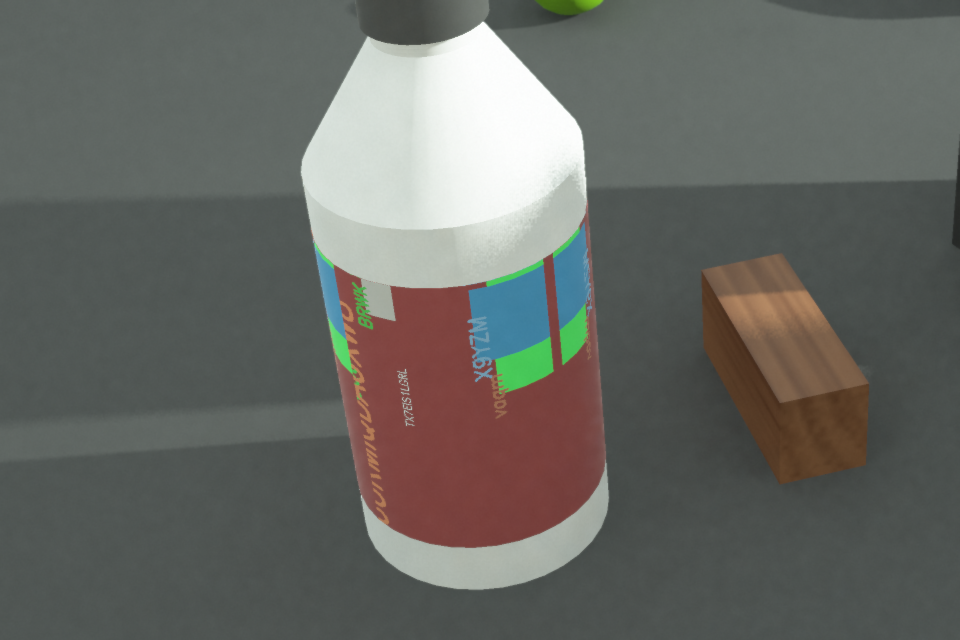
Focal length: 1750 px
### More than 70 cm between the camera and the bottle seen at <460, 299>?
nope

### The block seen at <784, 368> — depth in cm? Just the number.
47.3

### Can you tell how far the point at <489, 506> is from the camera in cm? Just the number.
44.0

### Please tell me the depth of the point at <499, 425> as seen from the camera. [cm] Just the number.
42.5

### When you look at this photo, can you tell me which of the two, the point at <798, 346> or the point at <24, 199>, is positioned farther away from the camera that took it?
point at <24, 199>

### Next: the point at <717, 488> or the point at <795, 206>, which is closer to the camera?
point at <717, 488>

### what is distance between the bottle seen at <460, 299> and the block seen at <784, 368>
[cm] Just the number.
11.3

